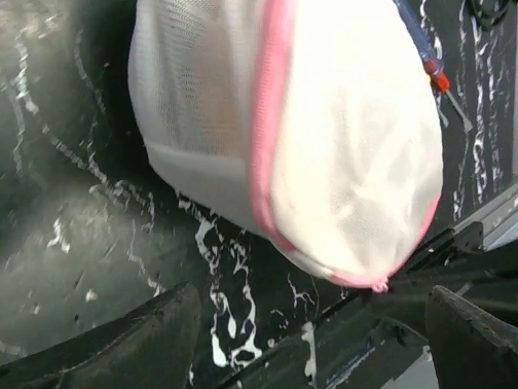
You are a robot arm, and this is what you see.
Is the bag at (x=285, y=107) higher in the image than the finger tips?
Yes.
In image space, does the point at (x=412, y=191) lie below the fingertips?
No.
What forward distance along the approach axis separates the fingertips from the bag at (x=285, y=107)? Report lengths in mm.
That'd be 56 mm.
